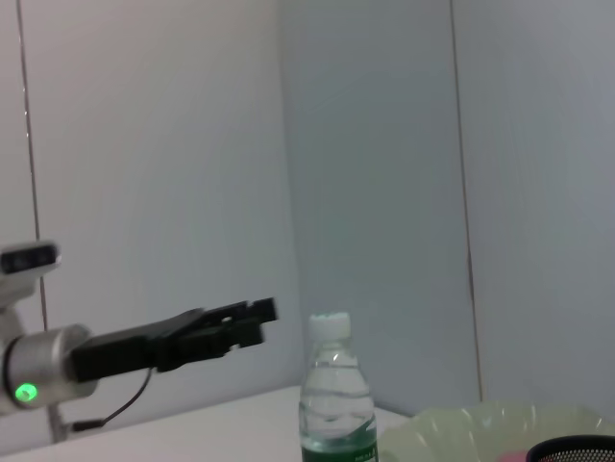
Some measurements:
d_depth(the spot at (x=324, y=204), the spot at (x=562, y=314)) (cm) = 33.5
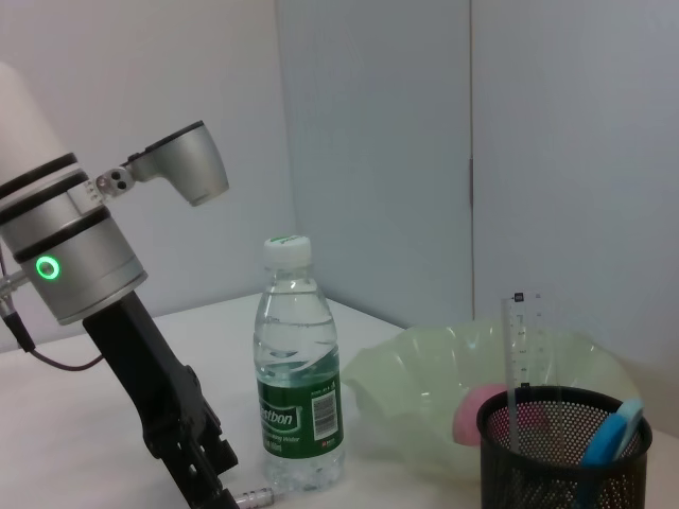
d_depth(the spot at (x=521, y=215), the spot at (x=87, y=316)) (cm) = 22.6
